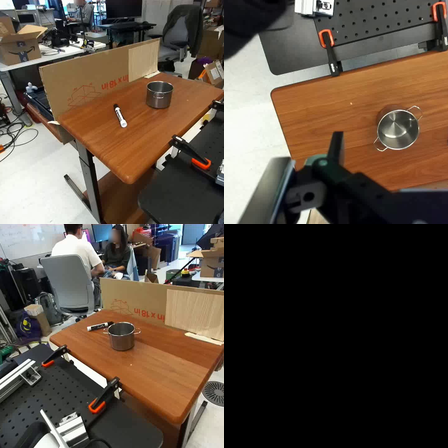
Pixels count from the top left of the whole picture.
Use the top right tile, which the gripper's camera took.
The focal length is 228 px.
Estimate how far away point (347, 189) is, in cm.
8.8
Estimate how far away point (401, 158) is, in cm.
61.0
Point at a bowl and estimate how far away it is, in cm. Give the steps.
Pixel: (398, 129)
Endpoints: (395, 149), (400, 106)
Apparent size = √((400 - 395)² + (149 - 106)²) = 43 px
Real size ≈ 10.8 cm
Depth = focal length · real size / apparent size = 228 · 10.8 / 43 = 57.3 cm
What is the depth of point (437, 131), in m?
0.594
